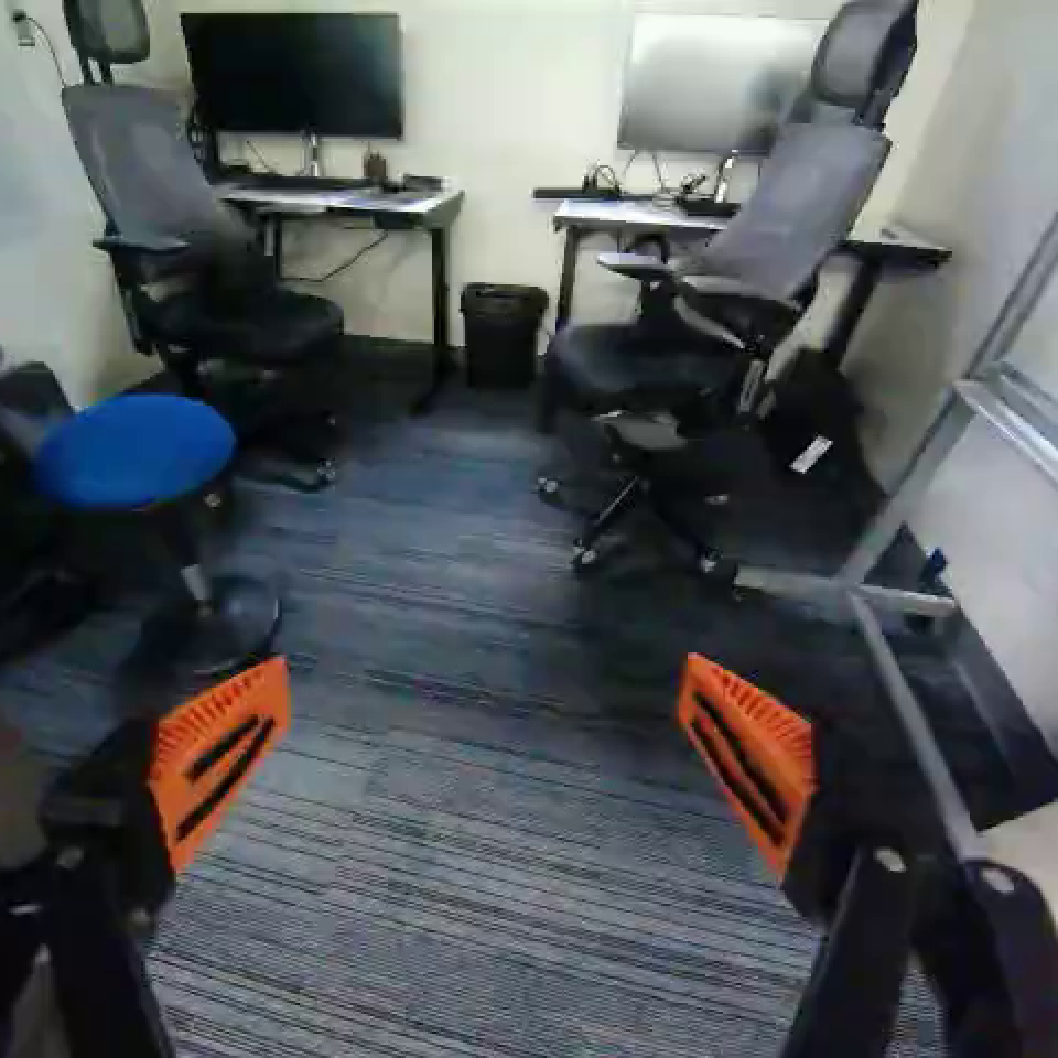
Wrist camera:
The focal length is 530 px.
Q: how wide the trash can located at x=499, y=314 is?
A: Approx. 0.32m.
